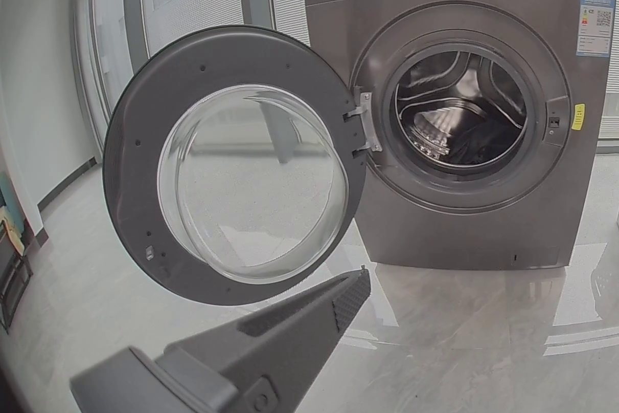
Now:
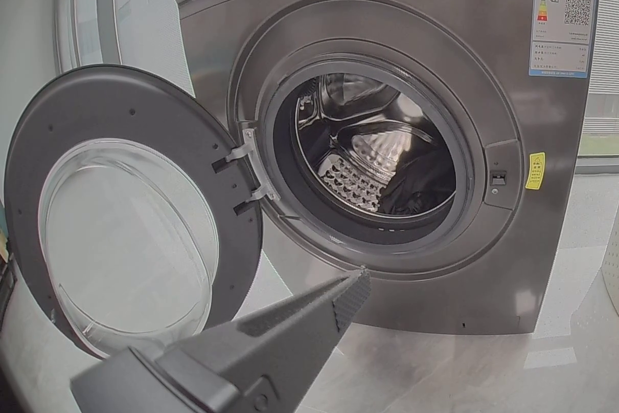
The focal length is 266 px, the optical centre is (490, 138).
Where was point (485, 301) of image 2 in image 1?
[535, 230]
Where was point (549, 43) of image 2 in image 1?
[588, 37]
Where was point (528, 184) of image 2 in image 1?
[573, 126]
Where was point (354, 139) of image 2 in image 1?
[419, 115]
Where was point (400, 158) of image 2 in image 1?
[456, 128]
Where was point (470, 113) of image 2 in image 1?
[539, 79]
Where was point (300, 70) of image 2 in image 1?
[426, 49]
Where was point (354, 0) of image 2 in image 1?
[472, 5]
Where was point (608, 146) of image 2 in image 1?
[616, 133]
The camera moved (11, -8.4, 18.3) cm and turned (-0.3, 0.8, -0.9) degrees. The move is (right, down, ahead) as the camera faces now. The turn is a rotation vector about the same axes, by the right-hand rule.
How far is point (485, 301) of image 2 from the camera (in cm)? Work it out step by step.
Same point in image 1: (535, 230)
Lens distortion: too large to triangulate
Depth by eye ~ 46.2 cm
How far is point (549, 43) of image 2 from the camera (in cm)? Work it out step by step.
Same point in image 1: (588, 37)
Lens distortion: too large to triangulate
Depth by eye ~ 26.4 cm
